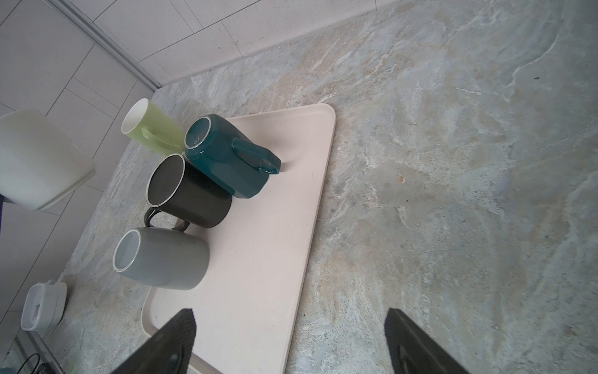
**Question:** What should the robot do to move the black mug @ (183,194) to where the tray @ (244,301) is? Give the distances along the camera's left/right, up/down and forward/back.
A) left by 8.6 cm, then down by 13.7 cm, then back by 0.6 cm
B) left by 8.6 cm, then up by 13.7 cm, then back by 0.6 cm
C) right by 8.6 cm, then up by 13.7 cm, then back by 0.6 cm
D) right by 8.6 cm, then down by 13.7 cm, then back by 0.6 cm
**Answer:** D)

**Question:** Is the teal mug @ (237,164) inside the sphere of radius 35 cm centered on the gripper fingertips?
A) No
B) Yes
**Answer:** B)

**Question:** Estimate from the photo: is the handle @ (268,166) more than 40 cm from the gripper's fingertips in a straight line?
A) No
B) Yes
**Answer:** A)

